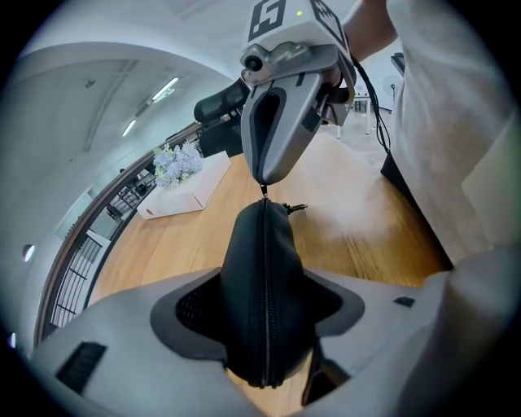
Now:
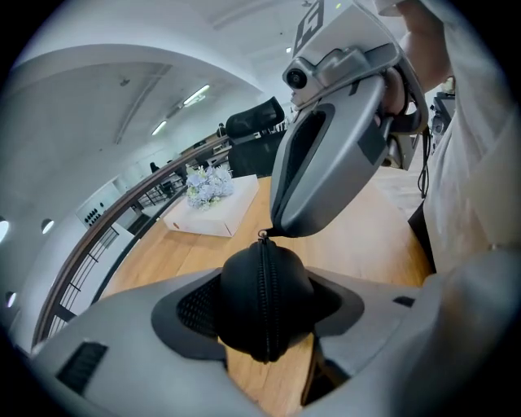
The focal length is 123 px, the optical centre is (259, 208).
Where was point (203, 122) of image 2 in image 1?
[173, 117]
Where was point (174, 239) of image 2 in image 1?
[149, 226]
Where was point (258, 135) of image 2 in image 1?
[227, 117]
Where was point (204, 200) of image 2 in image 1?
[173, 178]
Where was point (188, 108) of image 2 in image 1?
[157, 104]
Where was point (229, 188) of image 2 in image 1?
[197, 163]
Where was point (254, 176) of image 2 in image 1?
[224, 152]
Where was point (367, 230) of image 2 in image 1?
[338, 181]
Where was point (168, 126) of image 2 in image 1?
[137, 125]
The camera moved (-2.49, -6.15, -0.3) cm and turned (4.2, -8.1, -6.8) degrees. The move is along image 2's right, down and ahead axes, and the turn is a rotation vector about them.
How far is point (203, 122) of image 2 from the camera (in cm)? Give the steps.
Match in image 1: (173, 117)
Lens distortion: too large to triangulate
Estimated depth ≈ 412.4 cm
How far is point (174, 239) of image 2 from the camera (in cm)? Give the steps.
Match in image 1: (149, 226)
Lens distortion: too large to triangulate
Estimated depth ≈ 38.2 cm
